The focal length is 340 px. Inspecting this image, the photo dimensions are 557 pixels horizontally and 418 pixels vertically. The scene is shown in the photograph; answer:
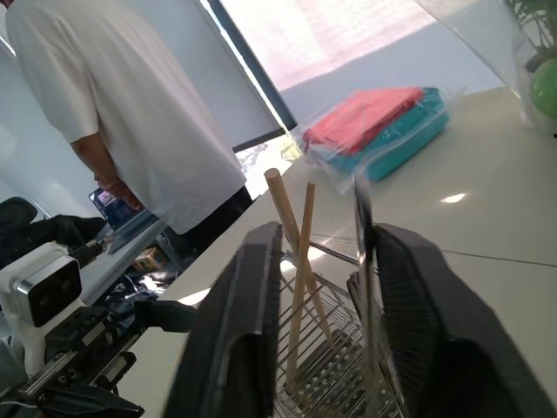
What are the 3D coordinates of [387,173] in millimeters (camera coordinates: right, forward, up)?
(189, 580, 58)

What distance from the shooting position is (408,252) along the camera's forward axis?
0.08 m

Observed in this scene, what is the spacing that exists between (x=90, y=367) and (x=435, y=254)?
26.7 cm

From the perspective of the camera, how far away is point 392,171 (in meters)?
0.58

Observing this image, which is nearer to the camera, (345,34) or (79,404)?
(79,404)

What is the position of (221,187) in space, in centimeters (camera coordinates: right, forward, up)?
(-16.7, 106.4, 6.3)

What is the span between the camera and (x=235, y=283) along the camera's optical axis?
0.229 ft

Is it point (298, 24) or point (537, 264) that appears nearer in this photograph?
point (537, 264)

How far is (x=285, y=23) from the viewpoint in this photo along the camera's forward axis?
45.42 inches

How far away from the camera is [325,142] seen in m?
0.66

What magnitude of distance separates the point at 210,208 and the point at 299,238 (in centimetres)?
88.0

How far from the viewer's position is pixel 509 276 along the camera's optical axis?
1.030 ft

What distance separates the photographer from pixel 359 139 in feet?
1.89

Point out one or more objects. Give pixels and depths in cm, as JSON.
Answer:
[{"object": "white shirt", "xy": [112, 112], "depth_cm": 92.4}]

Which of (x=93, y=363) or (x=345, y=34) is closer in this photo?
(x=93, y=363)

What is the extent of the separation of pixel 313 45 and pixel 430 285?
1.22 meters

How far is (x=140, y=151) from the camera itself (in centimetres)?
96.8

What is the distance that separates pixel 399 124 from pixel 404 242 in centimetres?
55.0
